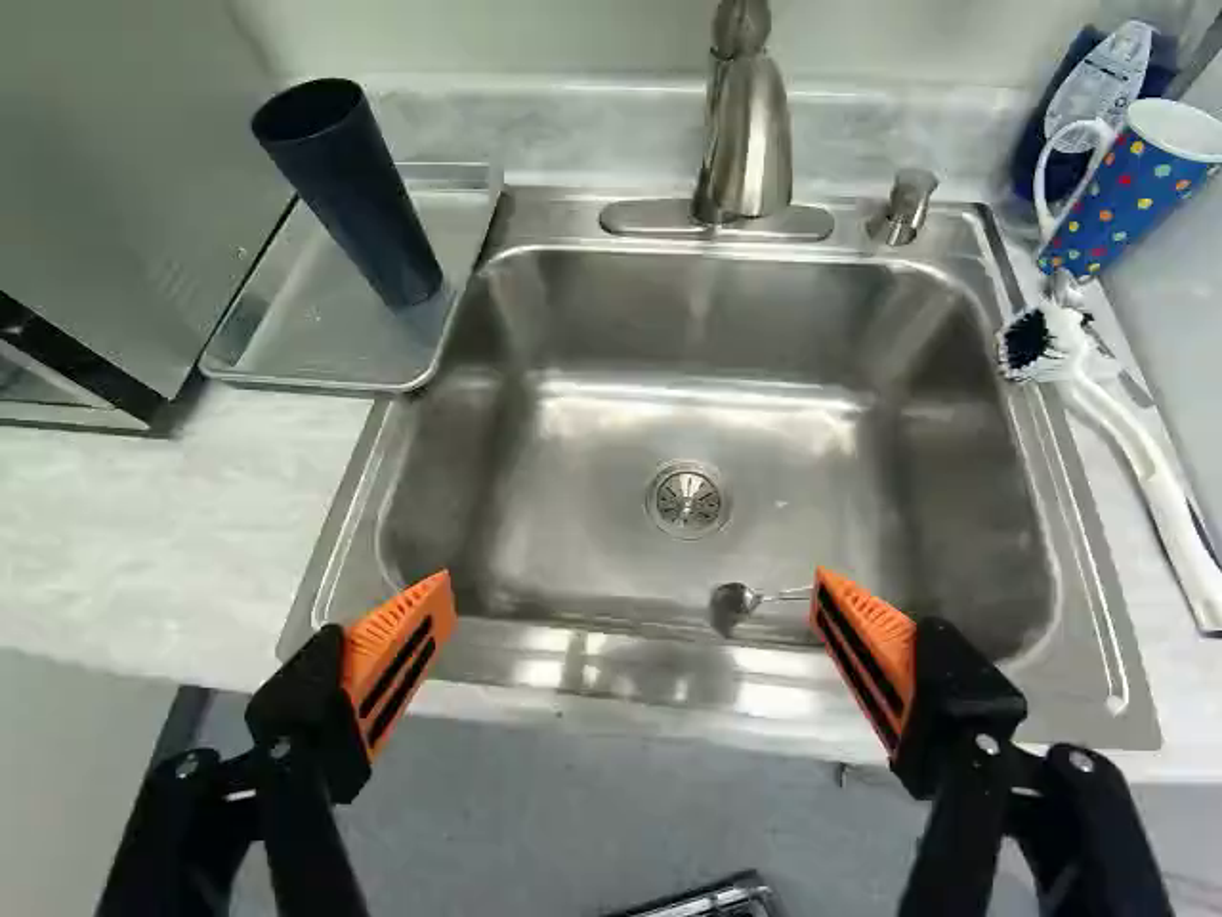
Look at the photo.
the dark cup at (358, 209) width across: 8 cm
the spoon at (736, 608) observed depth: 54 cm
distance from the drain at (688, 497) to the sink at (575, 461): 16 cm
